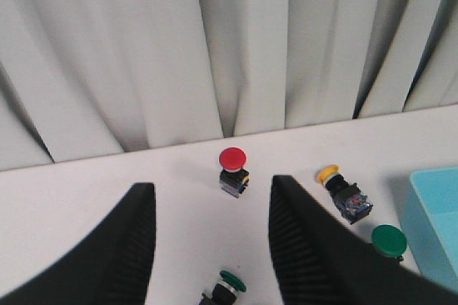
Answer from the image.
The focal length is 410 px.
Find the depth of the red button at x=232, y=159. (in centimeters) 56.6 cm
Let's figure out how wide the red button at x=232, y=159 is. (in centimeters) 3.7 cm
